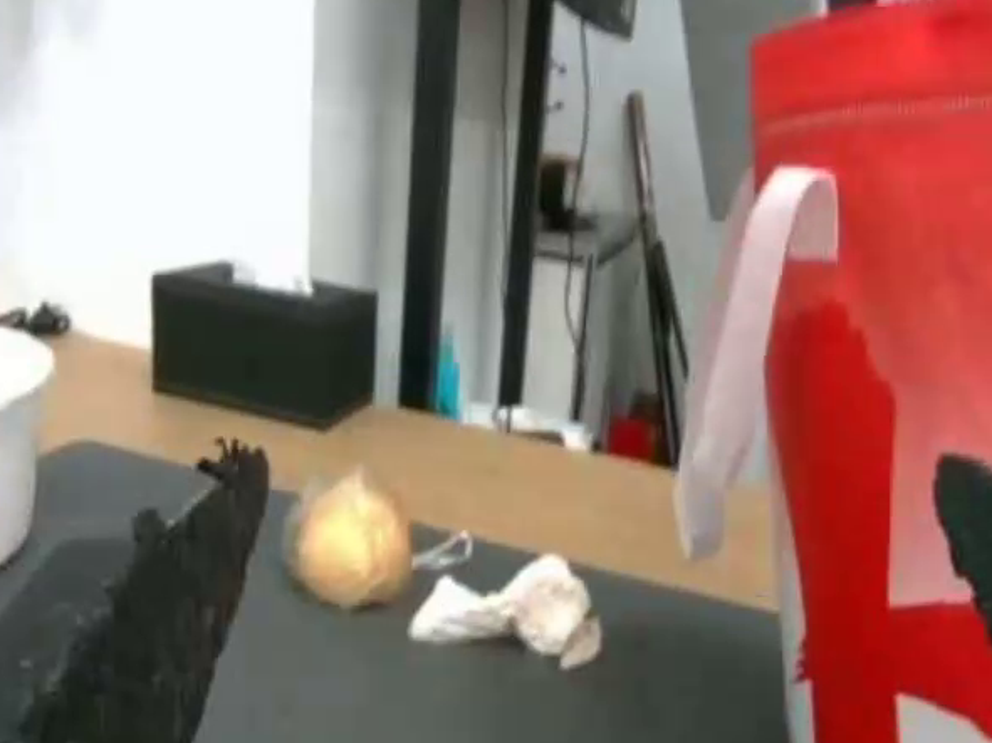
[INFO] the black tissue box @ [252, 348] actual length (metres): 0.227
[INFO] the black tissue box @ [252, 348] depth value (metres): 0.829
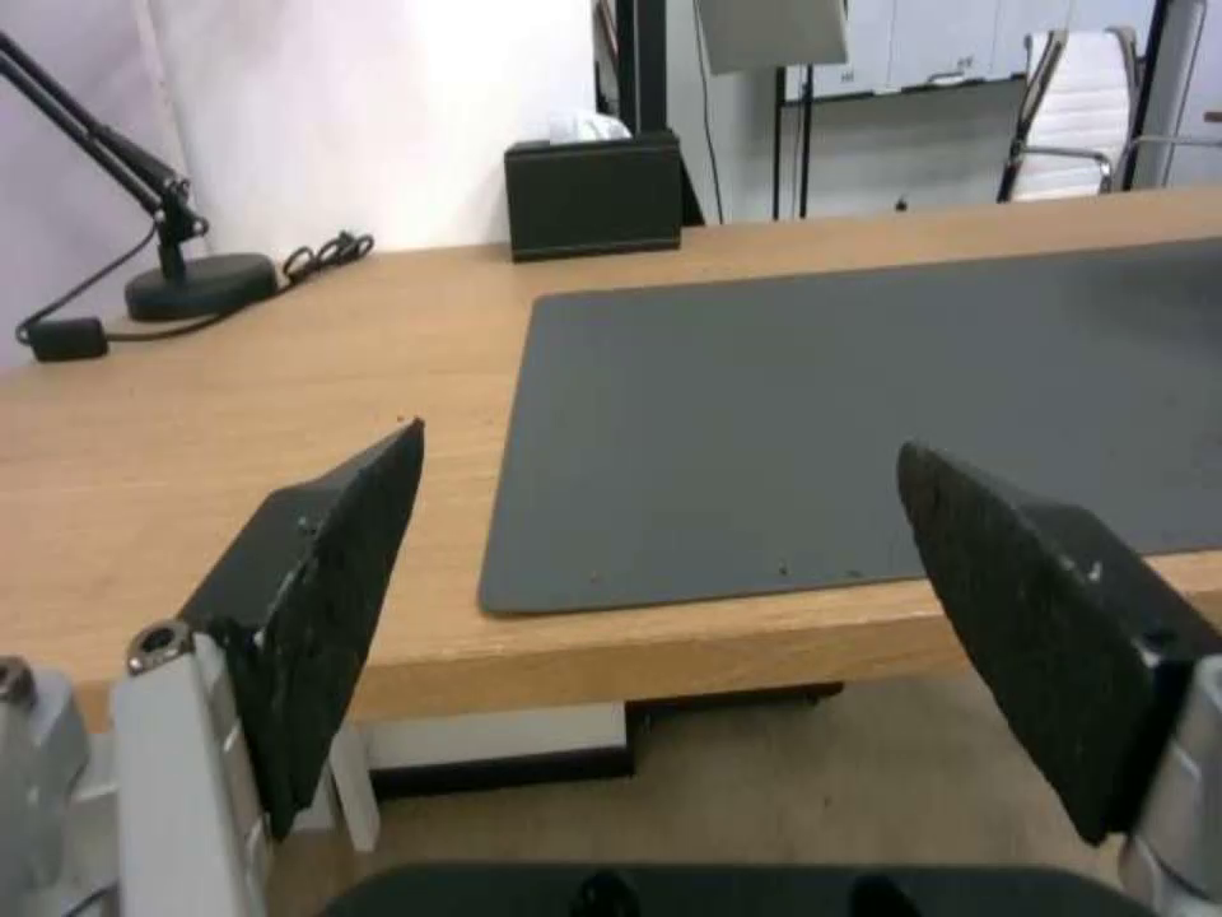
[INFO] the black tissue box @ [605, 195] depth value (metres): 0.709
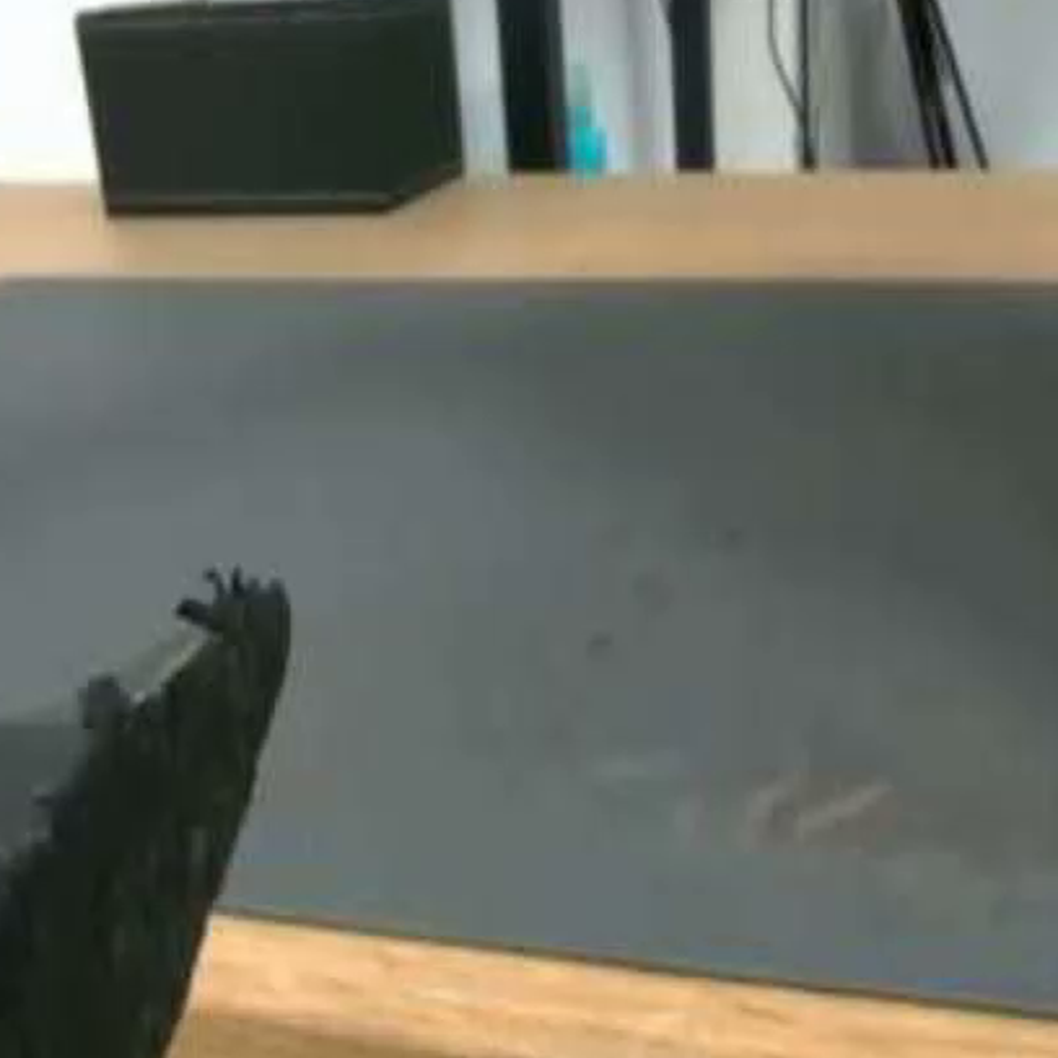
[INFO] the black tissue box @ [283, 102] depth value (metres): 0.763
